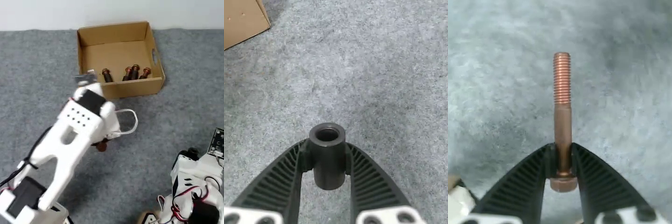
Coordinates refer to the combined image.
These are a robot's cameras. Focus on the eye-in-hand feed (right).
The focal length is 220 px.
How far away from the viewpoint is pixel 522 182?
0.323ft

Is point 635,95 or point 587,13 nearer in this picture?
point 587,13

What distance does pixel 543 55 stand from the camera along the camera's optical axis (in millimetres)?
192

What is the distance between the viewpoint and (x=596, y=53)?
19.1 centimetres

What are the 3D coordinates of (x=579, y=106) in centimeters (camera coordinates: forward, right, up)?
(21.1, 1.9, 0.5)

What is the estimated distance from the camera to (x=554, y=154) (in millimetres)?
122

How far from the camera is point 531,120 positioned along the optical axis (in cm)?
21.6

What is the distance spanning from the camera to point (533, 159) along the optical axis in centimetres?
11.6

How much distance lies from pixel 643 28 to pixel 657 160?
5.59 inches

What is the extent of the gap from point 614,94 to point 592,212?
0.466 ft

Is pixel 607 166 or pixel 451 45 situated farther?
pixel 451 45

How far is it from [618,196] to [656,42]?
152 millimetres

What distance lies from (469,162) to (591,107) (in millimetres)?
139

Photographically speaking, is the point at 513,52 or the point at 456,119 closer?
the point at 513,52

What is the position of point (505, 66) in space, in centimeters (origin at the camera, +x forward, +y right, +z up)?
(19.6, -4.8, 4.1)

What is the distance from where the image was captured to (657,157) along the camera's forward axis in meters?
0.235

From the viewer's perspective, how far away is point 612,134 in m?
0.223
